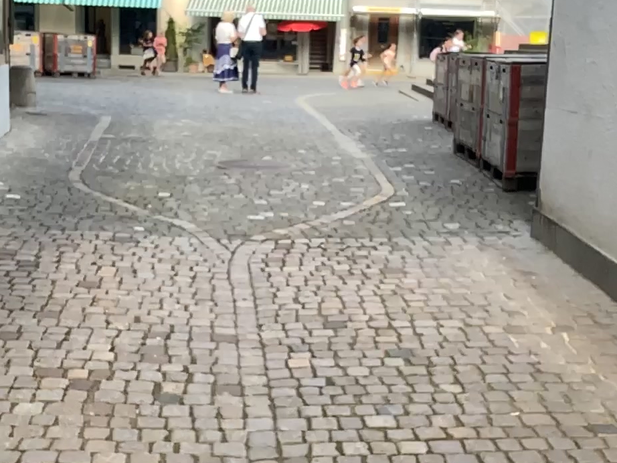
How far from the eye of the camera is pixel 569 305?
16.4ft

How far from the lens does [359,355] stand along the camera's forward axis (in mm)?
4219

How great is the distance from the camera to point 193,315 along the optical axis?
184 inches

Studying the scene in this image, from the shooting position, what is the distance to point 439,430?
3499 millimetres
